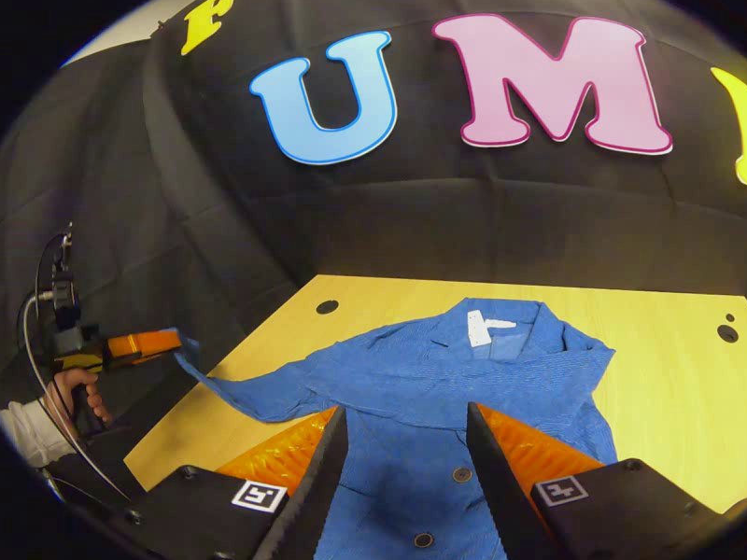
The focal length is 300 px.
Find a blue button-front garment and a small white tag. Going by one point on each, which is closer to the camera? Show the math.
Blue button-front garment: at (406, 373), depth ≈ 44.9 cm
Small white tag: at (477, 325), depth ≈ 51.5 cm
Comparison: 44.9 < 51.5
Closer: blue button-front garment
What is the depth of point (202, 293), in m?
0.748
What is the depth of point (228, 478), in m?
0.065
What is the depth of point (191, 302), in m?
0.727
